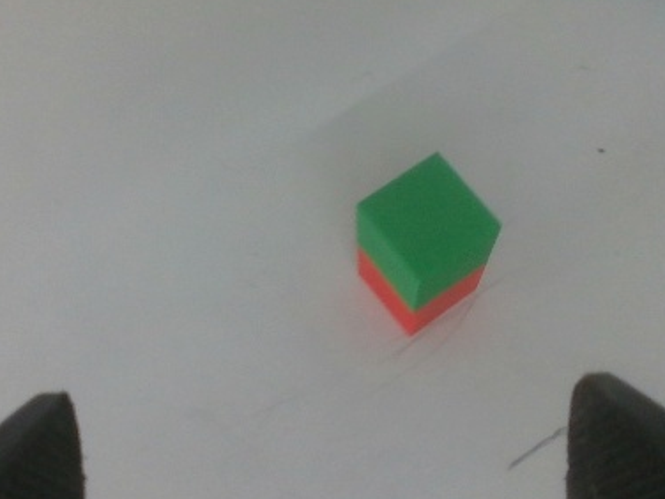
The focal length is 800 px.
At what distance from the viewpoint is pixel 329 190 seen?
0.50 m

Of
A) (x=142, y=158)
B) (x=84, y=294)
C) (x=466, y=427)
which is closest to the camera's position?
(x=466, y=427)

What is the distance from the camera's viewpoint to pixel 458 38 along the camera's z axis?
54.9cm

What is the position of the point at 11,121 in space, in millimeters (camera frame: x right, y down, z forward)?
(-215, -86, 532)

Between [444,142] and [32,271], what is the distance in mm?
271

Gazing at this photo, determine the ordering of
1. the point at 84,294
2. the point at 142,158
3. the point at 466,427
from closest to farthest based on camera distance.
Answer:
the point at 466,427 → the point at 84,294 → the point at 142,158

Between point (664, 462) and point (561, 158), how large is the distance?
1.430ft

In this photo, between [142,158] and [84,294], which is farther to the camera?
[142,158]

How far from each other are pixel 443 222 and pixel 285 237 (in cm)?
13.9

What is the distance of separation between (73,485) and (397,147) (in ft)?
1.38

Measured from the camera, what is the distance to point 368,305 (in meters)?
0.47

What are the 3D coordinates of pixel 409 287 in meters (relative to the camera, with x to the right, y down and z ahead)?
(0.038, 0.019, 0.395)

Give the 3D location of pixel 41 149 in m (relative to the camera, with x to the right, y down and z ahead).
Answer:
(-0.192, -0.066, 0.522)

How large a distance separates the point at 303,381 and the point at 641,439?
366 mm

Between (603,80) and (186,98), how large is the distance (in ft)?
0.90

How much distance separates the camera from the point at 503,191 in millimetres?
501

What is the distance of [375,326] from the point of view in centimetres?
46.8

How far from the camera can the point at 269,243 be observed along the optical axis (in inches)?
19.30

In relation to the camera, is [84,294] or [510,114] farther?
[510,114]

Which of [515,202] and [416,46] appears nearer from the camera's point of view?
[515,202]

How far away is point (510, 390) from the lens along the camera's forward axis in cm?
45.2

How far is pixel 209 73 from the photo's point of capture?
0.54 m

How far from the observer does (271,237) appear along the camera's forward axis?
0.49 m
